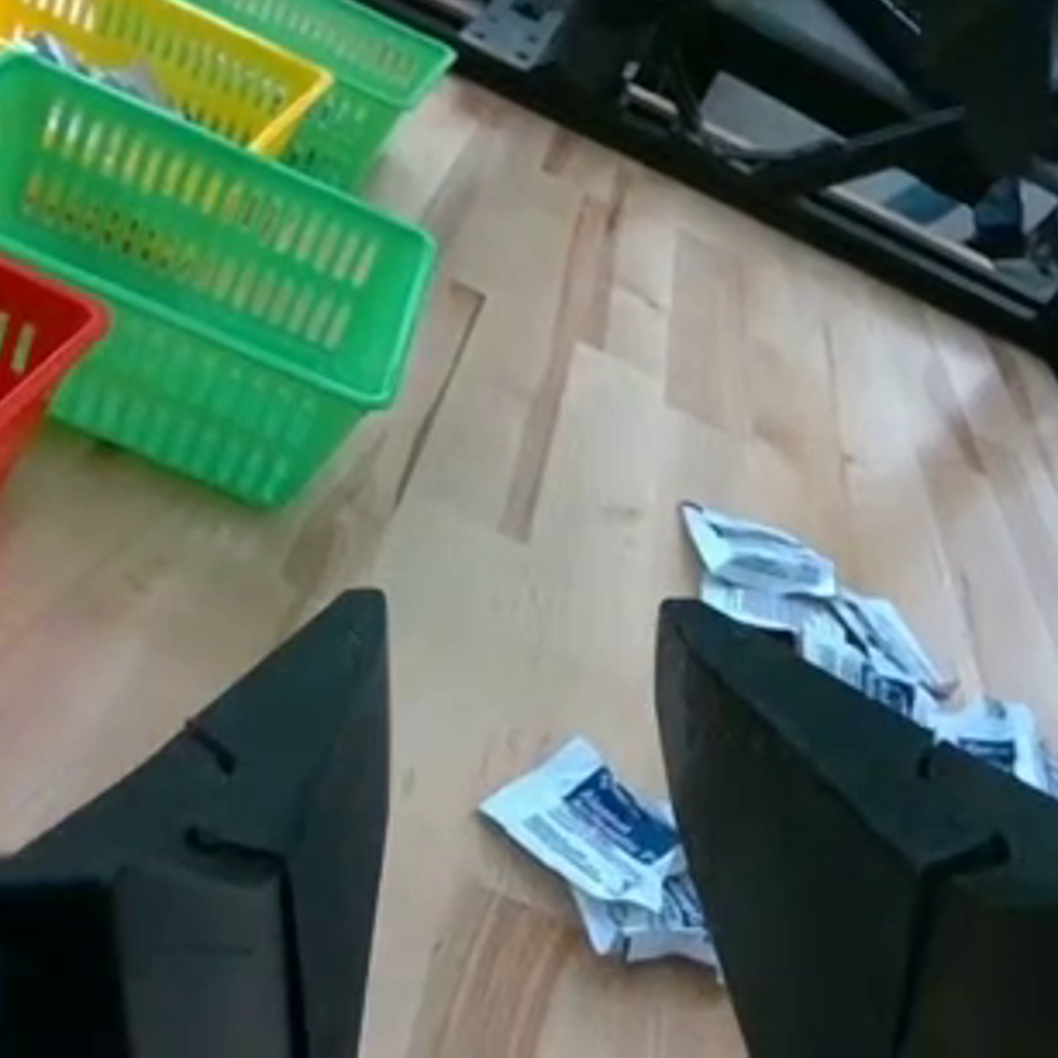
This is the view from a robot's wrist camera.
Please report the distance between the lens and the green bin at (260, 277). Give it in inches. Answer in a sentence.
In this image, the depth of the green bin at (260, 277) is roughly 15.6 inches.

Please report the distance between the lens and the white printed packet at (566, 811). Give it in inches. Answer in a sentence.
In this image, the depth of the white printed packet at (566, 811) is roughly 11.2 inches.

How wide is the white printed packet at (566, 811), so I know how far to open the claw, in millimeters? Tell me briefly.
The white printed packet at (566, 811) measures 45 millimeters across.

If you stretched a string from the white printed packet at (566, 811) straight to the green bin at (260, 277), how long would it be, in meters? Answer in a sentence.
The actual distance between the white printed packet at (566, 811) and the green bin at (260, 277) is close to 0.212 meters.

